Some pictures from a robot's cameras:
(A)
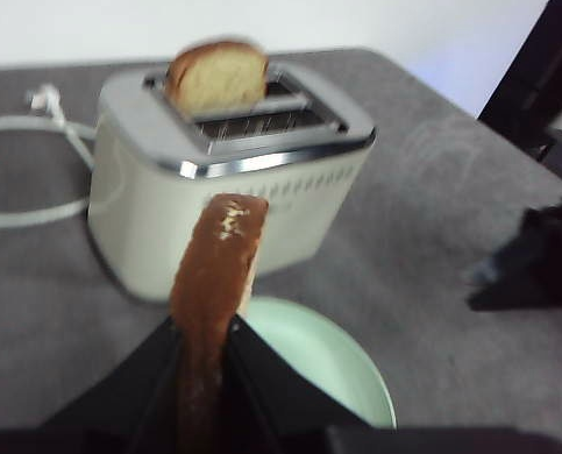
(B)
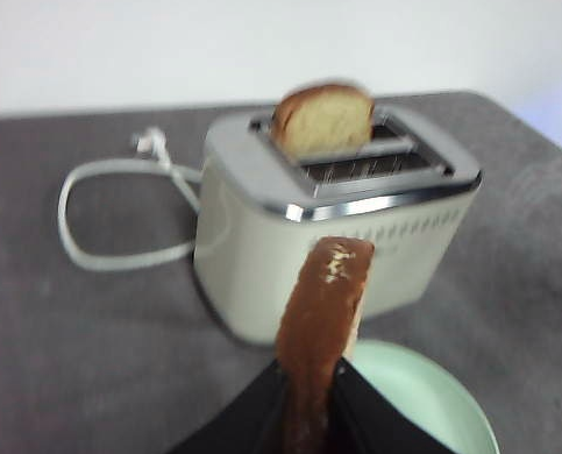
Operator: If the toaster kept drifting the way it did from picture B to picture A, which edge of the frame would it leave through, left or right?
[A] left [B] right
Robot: A
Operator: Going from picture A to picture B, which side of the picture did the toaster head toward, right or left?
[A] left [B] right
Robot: B
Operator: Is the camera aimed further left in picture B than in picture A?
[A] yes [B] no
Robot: A
